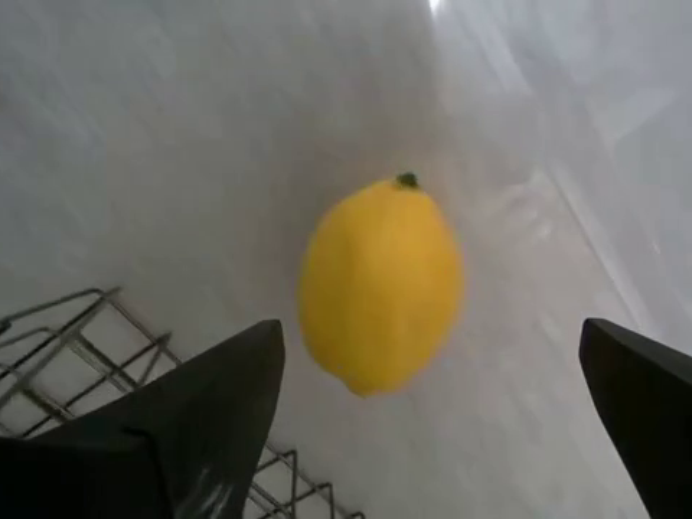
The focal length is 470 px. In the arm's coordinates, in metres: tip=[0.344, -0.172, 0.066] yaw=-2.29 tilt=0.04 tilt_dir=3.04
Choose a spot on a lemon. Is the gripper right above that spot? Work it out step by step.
Lemon: pixel (381, 283)
Spot straight below the gripper: (430, 316)
Gap right in the picture ≈ -0.012 m
Gap up in the picture ≈ 0.011 m
Picture right, in the arm's axes = (cos(yaw), sin(yaw)) = (cos(-2.29), sin(-2.29)) = (-0.659, -0.752)
Picture up, in the arm's axes = (-sin(yaw), cos(yaw)) = (0.752, -0.659)
Move = gap right × picture right + gap up × picture up = -0.012 × (-0.659, -0.752) + 0.011 × (0.752, -0.659) = (0.016, 0.002) m
Goal = tip + move = (0.344, -0.172) + (0.016, 0.002) = (0.360, -0.170) m
Distance to move = √(0.016² + 0.002²) = 0.016 m
Lined up (within 0.02 m)? 0.016 < 0.02, so yes
